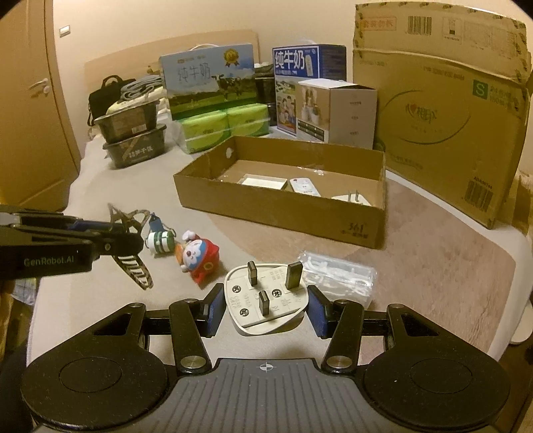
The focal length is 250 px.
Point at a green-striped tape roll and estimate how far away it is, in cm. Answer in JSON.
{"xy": [161, 241], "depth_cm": 32.8}
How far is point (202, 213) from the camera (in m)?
0.420
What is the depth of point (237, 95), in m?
0.676
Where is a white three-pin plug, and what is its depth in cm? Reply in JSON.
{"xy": [263, 299], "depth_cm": 11.8}
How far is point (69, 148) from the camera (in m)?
1.311
